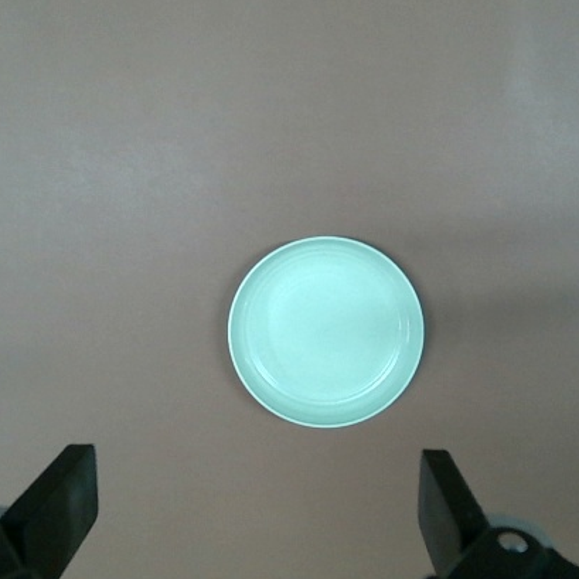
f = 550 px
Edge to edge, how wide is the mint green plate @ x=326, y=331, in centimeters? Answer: about 20.2 centimeters
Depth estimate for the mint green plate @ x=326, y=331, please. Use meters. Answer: about 0.586 meters
